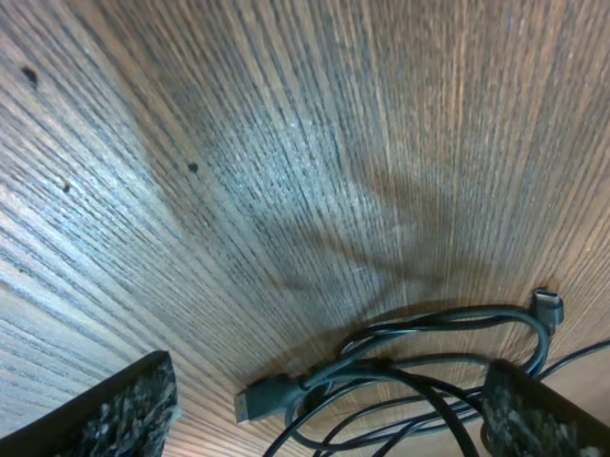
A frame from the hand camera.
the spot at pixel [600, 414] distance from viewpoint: 20.4 inches.
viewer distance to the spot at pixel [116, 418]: 2.9 inches.
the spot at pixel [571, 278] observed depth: 6.0 inches.
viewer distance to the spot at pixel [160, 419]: 3.5 inches.
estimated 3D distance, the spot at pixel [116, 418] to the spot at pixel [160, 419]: 0.7 inches.
